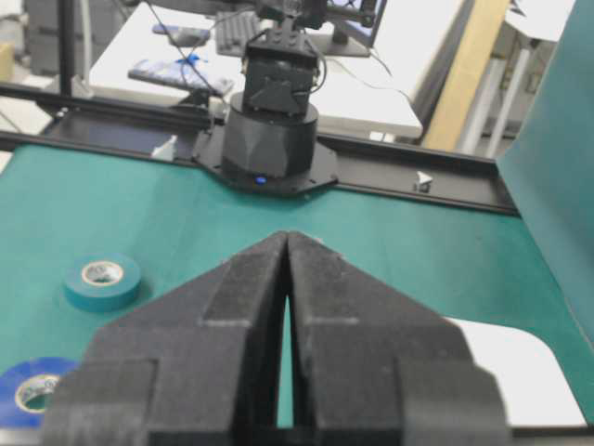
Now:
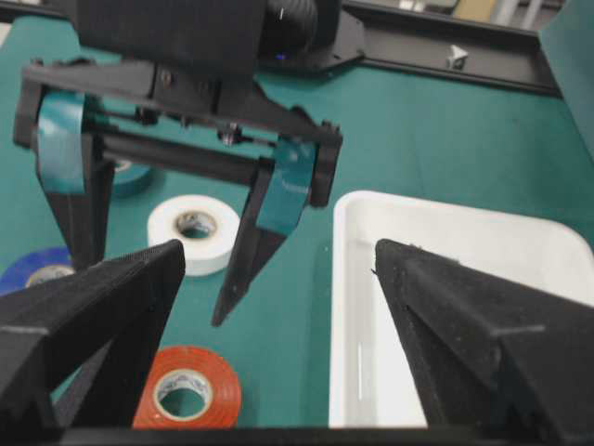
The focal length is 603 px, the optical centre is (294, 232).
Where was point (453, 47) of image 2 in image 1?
[419, 173]
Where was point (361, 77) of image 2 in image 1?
[335, 199]
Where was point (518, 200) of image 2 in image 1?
[483, 310]
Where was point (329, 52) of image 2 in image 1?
[305, 177]
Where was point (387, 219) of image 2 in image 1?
hidden
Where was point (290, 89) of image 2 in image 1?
[270, 210]
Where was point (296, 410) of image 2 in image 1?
out of view
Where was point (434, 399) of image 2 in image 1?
on the gripper
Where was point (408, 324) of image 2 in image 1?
on the gripper
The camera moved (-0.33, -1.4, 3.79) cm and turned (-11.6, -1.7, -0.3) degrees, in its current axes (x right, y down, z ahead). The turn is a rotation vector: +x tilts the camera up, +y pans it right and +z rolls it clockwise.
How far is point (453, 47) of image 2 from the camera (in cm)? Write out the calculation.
Match in image 1: (419, 173)
Lens distortion: small
Corrected for the turn = (419, 173) rotated by (11.6, 1.7, 0.3) degrees = (444, 45)
Parallax in x = 444 - 453 = -9 px, too small to triangulate
Estimated depth ~ 82.3 cm
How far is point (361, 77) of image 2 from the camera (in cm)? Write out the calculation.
Match in image 1: (335, 199)
Lens distortion: small
Corrected for the turn = (335, 199) rotated by (11.6, 1.7, 0.3) degrees = (355, 73)
Parallax in x = 355 - 361 = -6 px, too small to triangulate
Estimated depth ~ 74.7 cm
